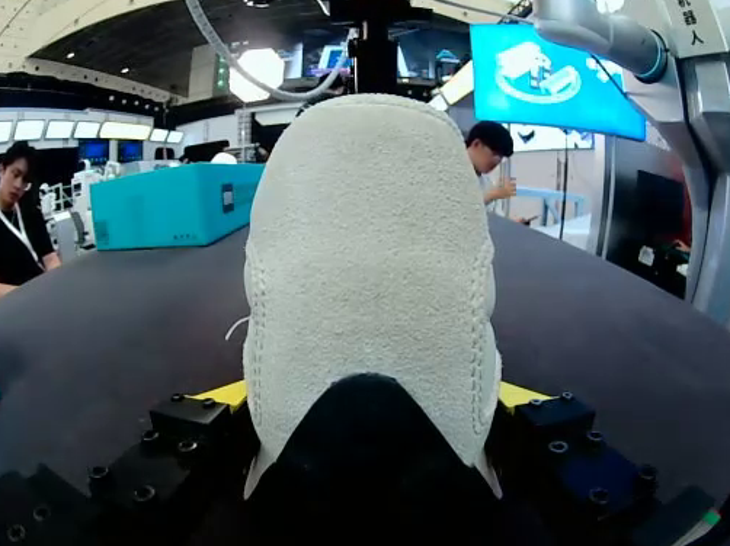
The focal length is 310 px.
measured depth of the spot at pixel 586,381: 0.14 metres
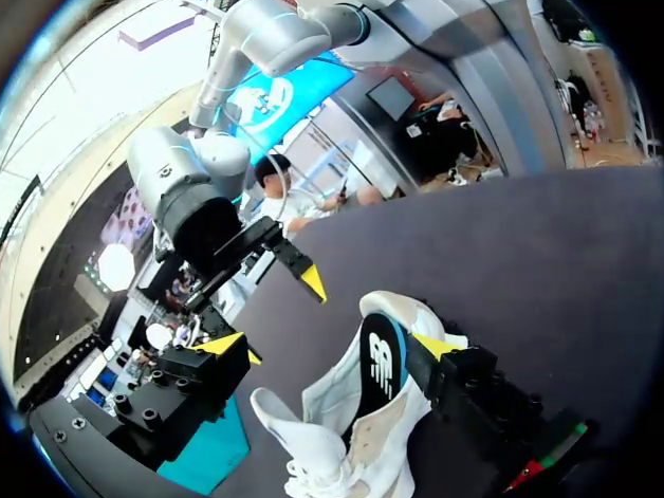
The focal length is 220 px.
measured depth of the spot at pixel 432,122: 1.55 metres
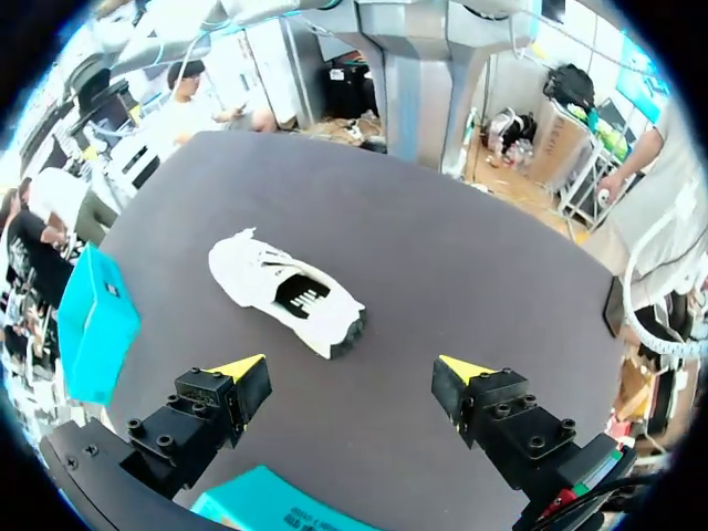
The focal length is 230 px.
measured depth of the spot at pixel 468,163: 1.55 metres
